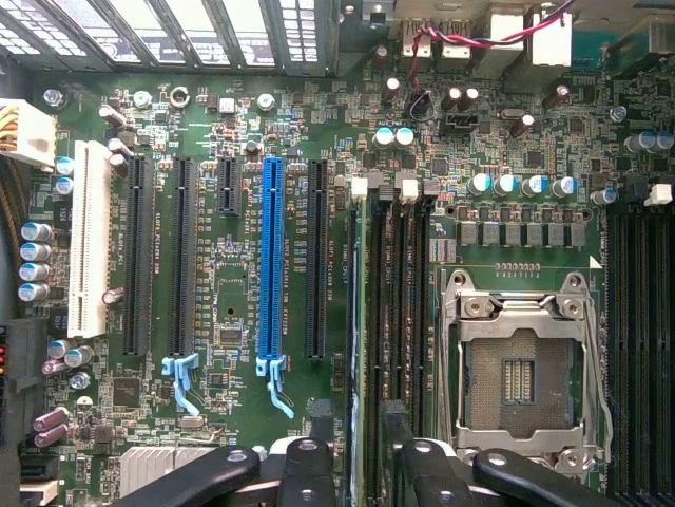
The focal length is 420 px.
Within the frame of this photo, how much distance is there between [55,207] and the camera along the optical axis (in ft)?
0.636

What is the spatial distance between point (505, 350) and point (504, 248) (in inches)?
1.91

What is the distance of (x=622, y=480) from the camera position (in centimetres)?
19.6

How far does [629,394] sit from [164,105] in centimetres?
26.4

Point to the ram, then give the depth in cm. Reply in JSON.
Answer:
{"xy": [361, 317], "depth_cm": 19.0}

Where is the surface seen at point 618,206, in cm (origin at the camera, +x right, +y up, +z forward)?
(13.5, 2.5, 19.7)

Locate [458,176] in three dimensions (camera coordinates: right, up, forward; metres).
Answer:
(0.059, 0.040, 0.202)

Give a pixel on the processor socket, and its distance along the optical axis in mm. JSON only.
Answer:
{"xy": [521, 370], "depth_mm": 197}

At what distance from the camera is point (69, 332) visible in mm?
179

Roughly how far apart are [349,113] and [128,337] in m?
0.147

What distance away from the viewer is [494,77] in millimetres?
201

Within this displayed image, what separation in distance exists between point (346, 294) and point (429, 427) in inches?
2.91

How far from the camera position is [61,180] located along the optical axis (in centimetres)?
18.9

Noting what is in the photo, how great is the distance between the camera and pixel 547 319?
193 mm

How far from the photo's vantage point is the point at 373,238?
0.197 m

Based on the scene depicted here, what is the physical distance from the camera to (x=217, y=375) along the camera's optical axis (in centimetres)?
19.4
